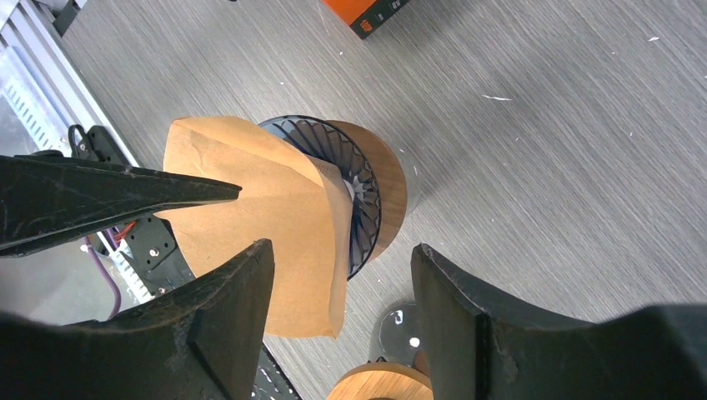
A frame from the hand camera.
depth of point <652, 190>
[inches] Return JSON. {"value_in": 11.9}
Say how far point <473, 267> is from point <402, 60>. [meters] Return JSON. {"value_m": 0.216}
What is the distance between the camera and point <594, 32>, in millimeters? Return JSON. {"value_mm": 301}
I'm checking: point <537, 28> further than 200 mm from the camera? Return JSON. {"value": true}
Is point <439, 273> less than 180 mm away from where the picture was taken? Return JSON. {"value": true}
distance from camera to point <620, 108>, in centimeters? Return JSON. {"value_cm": 30.2}
